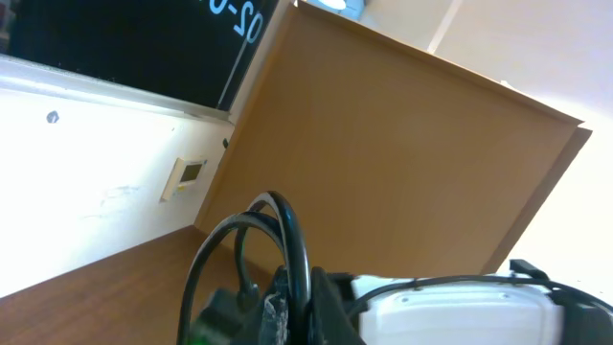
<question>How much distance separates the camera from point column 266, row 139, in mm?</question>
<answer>992 mm</answer>
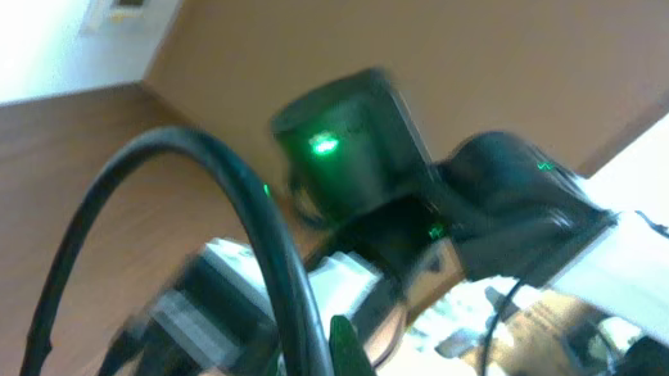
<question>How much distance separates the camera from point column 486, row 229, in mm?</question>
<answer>213 mm</answer>
